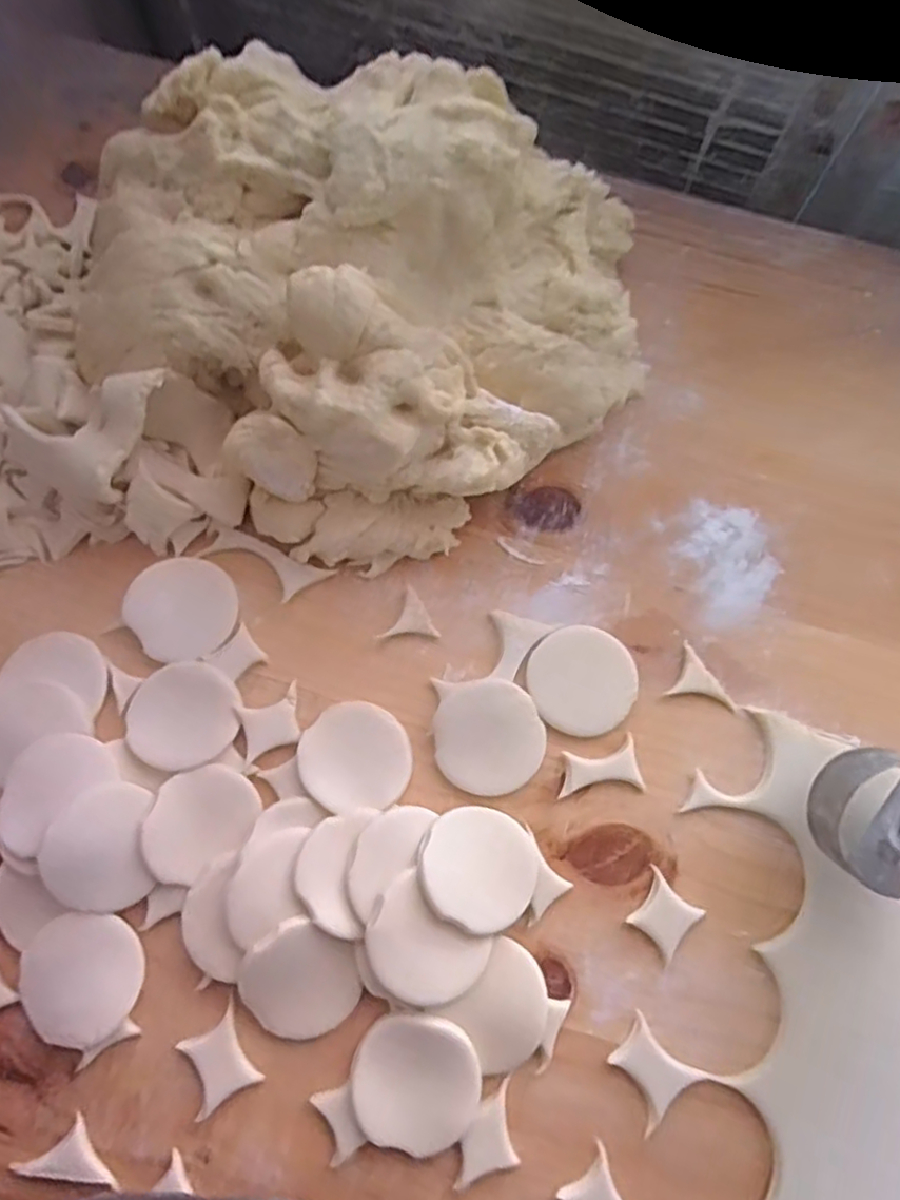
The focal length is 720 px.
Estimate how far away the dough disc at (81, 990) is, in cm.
41.2
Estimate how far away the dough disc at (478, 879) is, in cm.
42.5
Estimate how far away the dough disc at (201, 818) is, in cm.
43.3
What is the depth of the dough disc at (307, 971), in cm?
41.4
